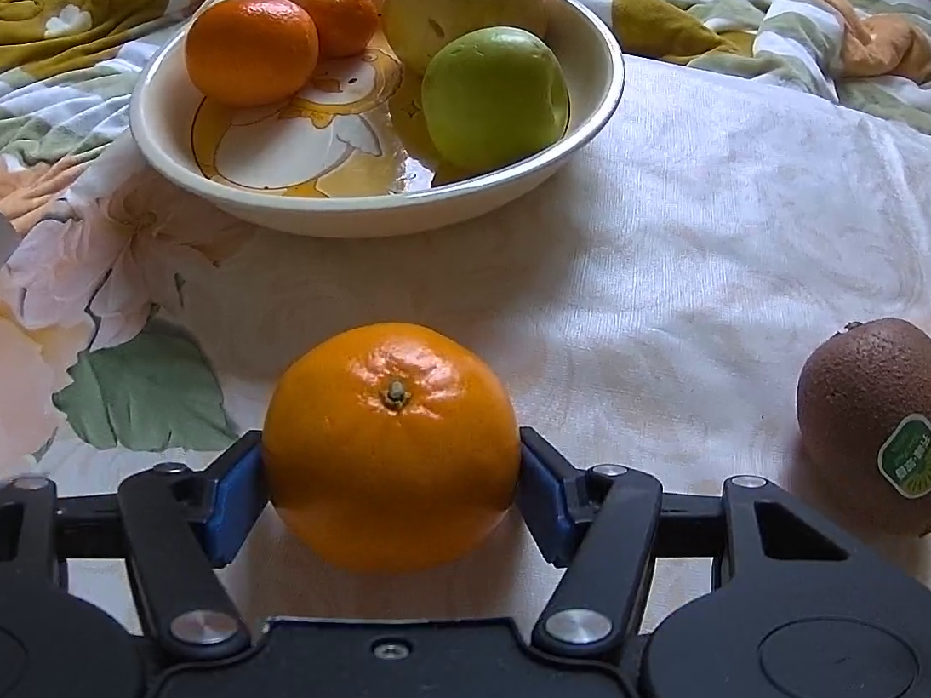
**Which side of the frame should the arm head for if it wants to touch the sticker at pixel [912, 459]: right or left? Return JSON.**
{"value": "right"}

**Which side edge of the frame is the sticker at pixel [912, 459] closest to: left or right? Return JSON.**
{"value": "right"}

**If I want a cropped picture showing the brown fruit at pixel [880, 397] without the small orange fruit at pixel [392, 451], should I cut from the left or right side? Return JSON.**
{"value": "left"}

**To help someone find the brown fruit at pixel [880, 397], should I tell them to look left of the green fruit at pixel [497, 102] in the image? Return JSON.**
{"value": "no"}

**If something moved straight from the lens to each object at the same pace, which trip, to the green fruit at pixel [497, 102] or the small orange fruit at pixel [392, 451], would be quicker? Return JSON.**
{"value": "the small orange fruit"}

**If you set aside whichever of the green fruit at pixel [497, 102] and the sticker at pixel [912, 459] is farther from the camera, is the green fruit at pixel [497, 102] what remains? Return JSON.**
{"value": "no"}

